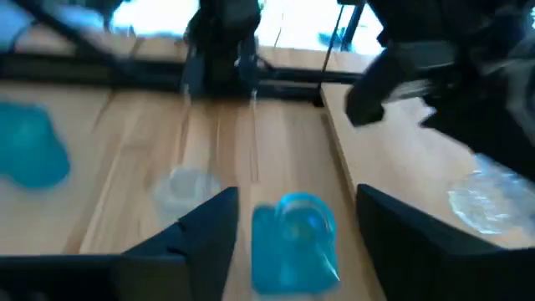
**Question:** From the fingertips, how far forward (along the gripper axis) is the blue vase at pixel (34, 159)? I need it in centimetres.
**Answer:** 15.8

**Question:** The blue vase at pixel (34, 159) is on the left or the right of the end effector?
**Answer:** left

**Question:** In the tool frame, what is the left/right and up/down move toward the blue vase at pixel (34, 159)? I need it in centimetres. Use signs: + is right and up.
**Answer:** -25.7, -4.9

